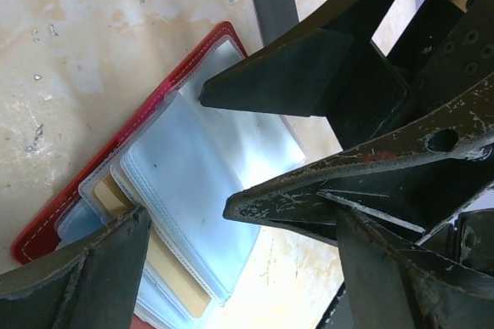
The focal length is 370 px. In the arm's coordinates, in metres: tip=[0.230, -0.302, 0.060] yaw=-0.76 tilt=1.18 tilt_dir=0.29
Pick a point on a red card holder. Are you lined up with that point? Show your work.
Red card holder: at (36, 243)
Spot straight below the gripper: (195, 212)
Offset right in the image ≈ -0.060 m
Offset up in the image ≈ -0.010 m
Image right, in the arm's axes = (cos(yaw), sin(yaw)) = (cos(-0.76), sin(-0.76)) = (0.725, -0.689)
Image up, in the arm's axes = (-sin(yaw), cos(yaw)) = (0.689, 0.725)
Move = offset right × image right + offset up × image up = -0.060 × (0.725, -0.689) + (-0.010) × (0.689, 0.725) = (-0.050, 0.034) m
New position = tip + move = (0.230, -0.302) + (-0.050, 0.034) = (0.180, -0.268) m
Distance to move = √((-0.050)² + 0.034²) = 0.060 m
Lined up (within 0.02 m)? 0.060 ≥ 0.02, so no
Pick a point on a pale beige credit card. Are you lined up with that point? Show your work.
Pale beige credit card: at (168, 269)
Spot straight below the gripper: (195, 212)
Offset right in the image ≈ -0.010 m
Offset up in the image ≈ -0.025 m
Image right, in the arm's axes = (cos(yaw), sin(yaw)) = (cos(-0.76), sin(-0.76)) = (0.725, -0.689)
Image up, in the arm's axes = (-sin(yaw), cos(yaw)) = (0.689, 0.725)
Move = offset right × image right + offset up × image up = -0.010 × (0.725, -0.689) + (-0.025) × (0.689, 0.725) = (-0.024, -0.011) m
New position = tip + move = (0.230, -0.302) + (-0.024, -0.011) = (0.206, -0.313) m
Distance to move = √((-0.024)² + (-0.011)²) = 0.026 m
Lined up (within 0.02 m)? 0.026 ≥ 0.02, so no
